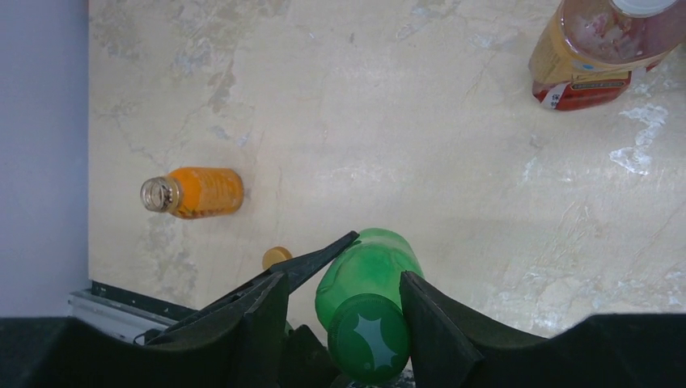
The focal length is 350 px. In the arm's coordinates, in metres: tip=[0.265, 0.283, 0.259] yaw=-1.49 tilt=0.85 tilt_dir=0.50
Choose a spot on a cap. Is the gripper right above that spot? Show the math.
Cap: at (367, 327)
Going straight down, the gripper lands at: (358, 277)
Gap right in the image ~ 0.022 m
Gap up in the image ~ -0.007 m
Image right, in the arm's axes = (cos(yaw), sin(yaw)) = (cos(-1.49), sin(-1.49)) = (0.081, -0.997)
Image up, in the arm's axes = (-sin(yaw), cos(yaw)) = (0.997, 0.081)
Move = gap right * image right + gap up * image up = 0.022 * (0.081, -0.997) + (-0.007) * (0.997, 0.081) = (-0.005, -0.023) m
New position = tip + move = (0.265, 0.283) + (-0.005, -0.023) = (0.260, 0.260) m
Distance to move = sqrt((-0.005)**2 + (-0.023)**2) = 0.024 m
Lined up (within 0.02 m)? 0.024 >= 0.02, so no
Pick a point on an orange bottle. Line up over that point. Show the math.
Orange bottle: at (196, 193)
Going straight down, the gripper lands at: (358, 277)
Gap right in the image ~ -0.255 m
Gap up in the image ~ 0.048 m
Image right, in the arm's axes = (cos(yaw), sin(yaw)) = (cos(-1.49), sin(-1.49)) = (0.081, -0.997)
Image up, in the arm's axes = (-sin(yaw), cos(yaw)) = (0.997, 0.081)
Move = gap right * image right + gap up * image up = -0.255 * (0.081, -0.997) + 0.048 * (0.997, 0.081) = (0.027, 0.258) m
New position = tip + move = (0.265, 0.283) + (0.027, 0.258) = (0.292, 0.541) m
Distance to move = sqrt(0.027**2 + 0.258**2) = 0.259 m
Already lined up (within 0.02 m)? 0.259 >= 0.02, so no
